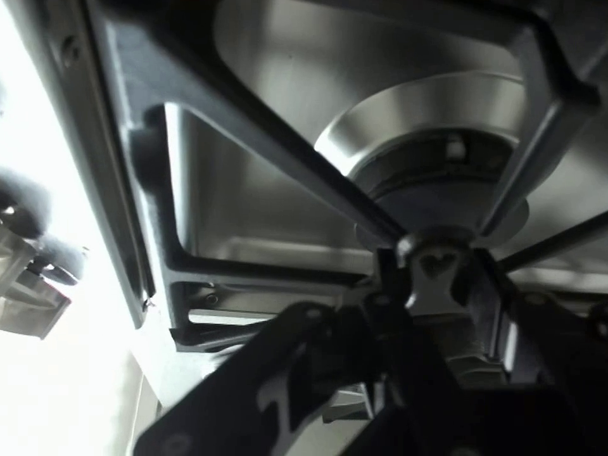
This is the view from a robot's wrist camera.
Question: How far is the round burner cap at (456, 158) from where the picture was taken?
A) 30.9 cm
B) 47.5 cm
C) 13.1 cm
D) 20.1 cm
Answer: D) 20.1 cm

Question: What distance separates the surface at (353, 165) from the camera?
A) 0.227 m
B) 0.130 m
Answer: A) 0.227 m

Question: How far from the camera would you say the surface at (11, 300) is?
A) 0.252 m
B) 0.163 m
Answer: A) 0.252 m

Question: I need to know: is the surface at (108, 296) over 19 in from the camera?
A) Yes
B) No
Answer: B) No

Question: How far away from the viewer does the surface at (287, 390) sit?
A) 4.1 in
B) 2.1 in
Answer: A) 4.1 in

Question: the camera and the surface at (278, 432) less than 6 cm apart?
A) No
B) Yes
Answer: A) No

